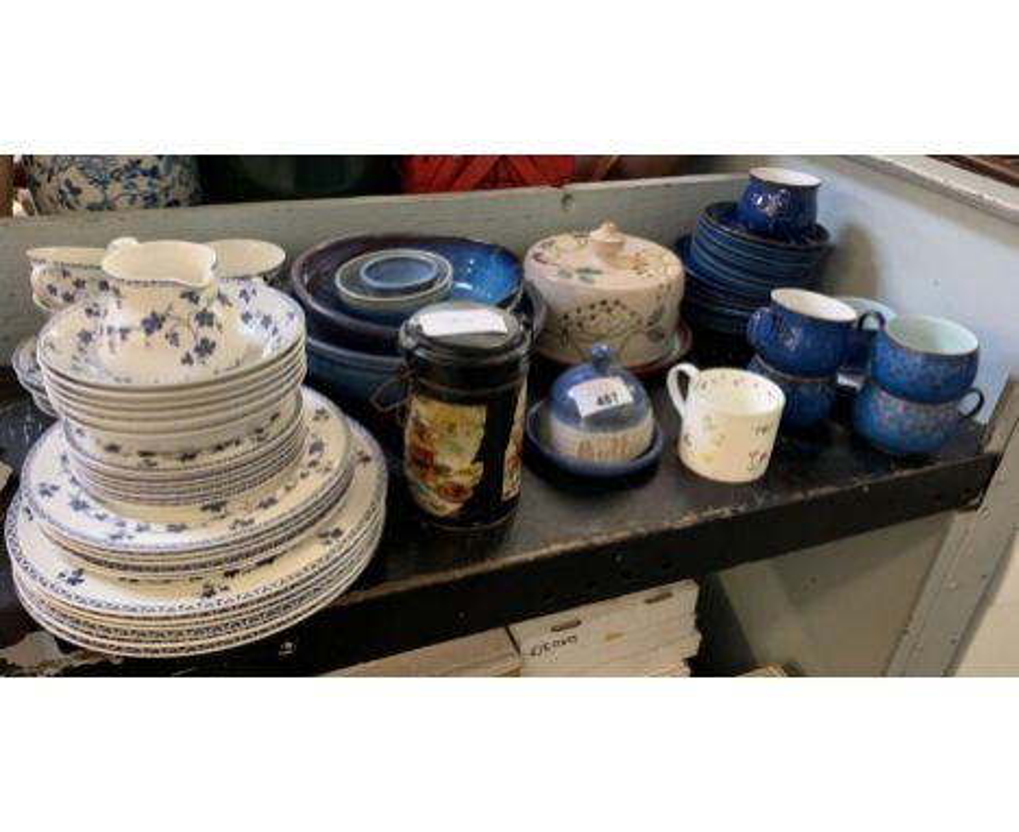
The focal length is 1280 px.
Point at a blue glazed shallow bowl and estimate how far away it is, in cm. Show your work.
Pixel: (382, 369)
Opposite edges: (314, 384), (545, 316)
Apparent size = √((545 - 314)² + (384 - 316)²) = 241 px
Actual size ≈ 21.8 cm
Depth = focal length · actual size / apparent size = 1280 · 21.8 / 241 = 115.8 cm
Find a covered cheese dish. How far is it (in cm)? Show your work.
Pixel: (606, 295)
Opposite edges: (525, 266), (676, 321)
Apparent size = √((676 - 525)² + (321 - 266)²) = 161 px
Actual size ≈ 16.0 cm
Depth = focal length · actual size / apparent size = 1280 · 16.0 / 161 = 127.2 cm
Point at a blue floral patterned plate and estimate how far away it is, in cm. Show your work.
Pixel: (192, 519)
Opposite edges: (40, 519), (345, 475)
Apparent size = √((345 - 40)² + (519 - 475)²) = 308 px
Actual size ≈ 23.6 cm
Depth = focal length · actual size / apparent size = 1280 · 23.6 / 308 = 98.1 cm
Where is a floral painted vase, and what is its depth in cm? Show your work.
Pixel: (109, 181)
Opposite edges: (29, 184), (199, 181)
Apparent size = √((199 - 29)² + (184 - 181)²) = 170 px
Actual size ≈ 16.4 cm
Depth = focal length · actual size / apparent size = 1280 · 16.4 / 170 = 123.5 cm
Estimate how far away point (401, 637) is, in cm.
105.8
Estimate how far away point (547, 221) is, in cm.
139.9
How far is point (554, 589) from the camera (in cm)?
109.8
